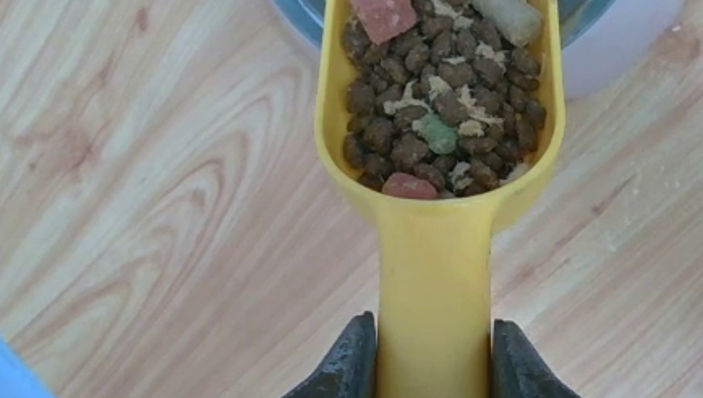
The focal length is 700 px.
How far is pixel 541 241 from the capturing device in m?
0.266

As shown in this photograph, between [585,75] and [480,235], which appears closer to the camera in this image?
[480,235]

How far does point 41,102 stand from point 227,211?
10.2cm

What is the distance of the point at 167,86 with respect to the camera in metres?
0.315

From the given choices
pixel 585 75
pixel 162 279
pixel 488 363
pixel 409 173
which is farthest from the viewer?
pixel 162 279

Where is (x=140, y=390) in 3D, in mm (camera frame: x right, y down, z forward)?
(-101, 94, 349)

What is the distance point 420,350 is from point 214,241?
0.208 metres

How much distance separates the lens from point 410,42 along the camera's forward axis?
0.598ft

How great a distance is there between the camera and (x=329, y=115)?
0.170 metres

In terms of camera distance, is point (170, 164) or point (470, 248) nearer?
point (470, 248)

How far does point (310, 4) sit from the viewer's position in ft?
0.758

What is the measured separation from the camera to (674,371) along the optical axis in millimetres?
255

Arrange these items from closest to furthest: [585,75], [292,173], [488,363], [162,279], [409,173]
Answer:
[488,363] → [409,173] → [585,75] → [292,173] → [162,279]

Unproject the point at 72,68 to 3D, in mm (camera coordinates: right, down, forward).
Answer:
(-121, -57, 331)

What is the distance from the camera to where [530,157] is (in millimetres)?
169

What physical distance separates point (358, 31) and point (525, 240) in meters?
0.123

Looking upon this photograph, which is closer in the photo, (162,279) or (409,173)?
(409,173)

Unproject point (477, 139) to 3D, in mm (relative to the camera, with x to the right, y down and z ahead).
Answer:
(31, -14, 171)

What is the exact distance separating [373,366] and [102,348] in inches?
10.63

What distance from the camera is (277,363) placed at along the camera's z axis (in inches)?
12.56

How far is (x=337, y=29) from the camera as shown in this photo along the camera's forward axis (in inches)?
7.22

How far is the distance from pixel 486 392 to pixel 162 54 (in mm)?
237

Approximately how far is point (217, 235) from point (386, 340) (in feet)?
0.661
